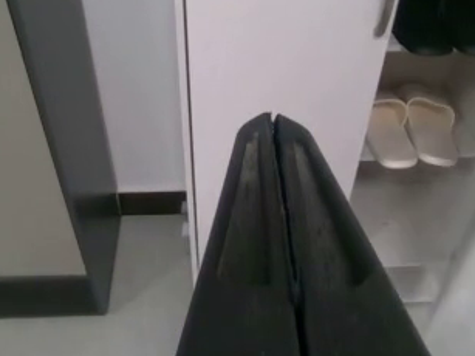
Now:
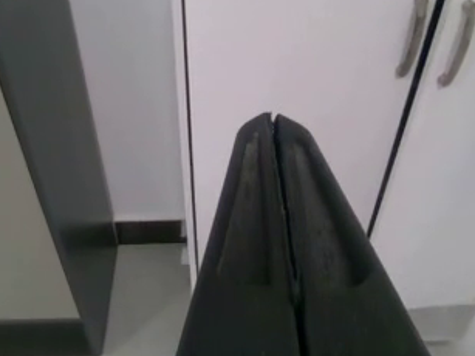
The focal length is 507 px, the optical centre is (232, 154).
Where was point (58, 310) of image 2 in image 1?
[67, 267]
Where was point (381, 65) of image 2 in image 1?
[358, 26]
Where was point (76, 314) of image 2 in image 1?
[84, 272]
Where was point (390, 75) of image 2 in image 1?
[368, 35]
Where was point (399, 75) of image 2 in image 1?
[376, 35]
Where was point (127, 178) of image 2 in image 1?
[130, 151]
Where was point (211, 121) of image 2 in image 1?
[207, 81]
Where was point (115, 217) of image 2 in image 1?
[118, 189]
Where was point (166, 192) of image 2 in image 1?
[167, 165]
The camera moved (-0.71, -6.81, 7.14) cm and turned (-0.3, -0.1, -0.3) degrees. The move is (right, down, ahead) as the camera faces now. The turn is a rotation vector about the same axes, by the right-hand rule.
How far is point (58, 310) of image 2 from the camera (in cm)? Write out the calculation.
Match in image 1: (67, 267)
Lens distortion: small
Without the rotation = (67, 267) rotated by (0.3, 0.1, 0.3) degrees = (68, 263)
Parallax in y = 263 - 310 = -47 px
Pixels from centre = 263 - 154 = 109 px
Depth = (focal length * move down - pixels from centre * move ahead) / parallax = (507 * (-6.81) - 109 * 7.14) / (-47) = (-3452.67 - 778.26) / (-47) = -4230.93 / (-47) = 90.0 cm
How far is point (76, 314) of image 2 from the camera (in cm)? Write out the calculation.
Match in image 1: (84, 272)
Lens distortion: small
Without the rotation = (84, 272) rotated by (0.3, 0.1, 0.3) degrees = (85, 268)
Parallax in y = 268 - 314 = -46 px
Pixels from centre = 268 - 154 = 114 px
Depth = (focal length * move down - pixels from centre * move ahead) / parallax = (507 * (-6.81) - 114 * 7.14) / (-46) = (-3452.67 - 813.96) / (-46) = -4266.63 / (-46) = 92.8 cm
